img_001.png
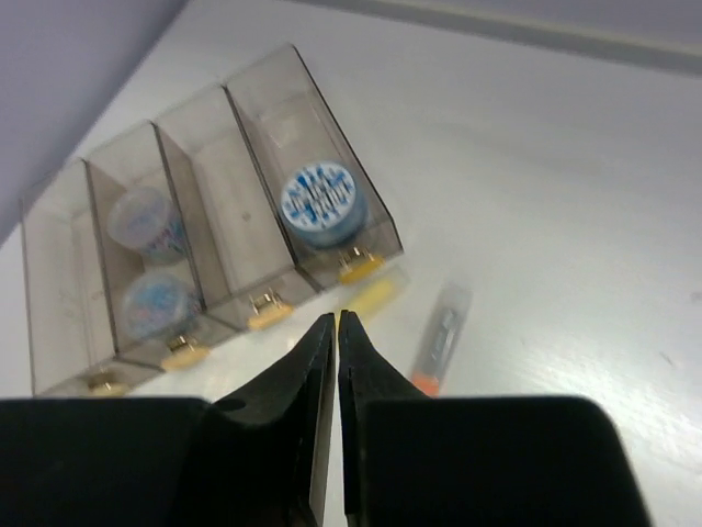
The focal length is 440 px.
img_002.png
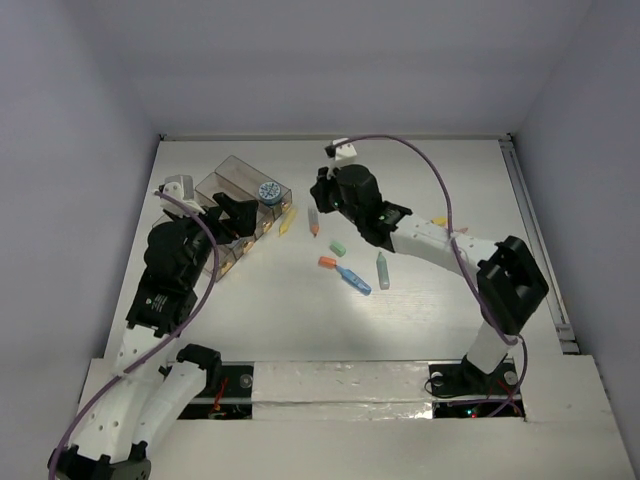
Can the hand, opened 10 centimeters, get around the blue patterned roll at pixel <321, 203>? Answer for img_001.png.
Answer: Yes
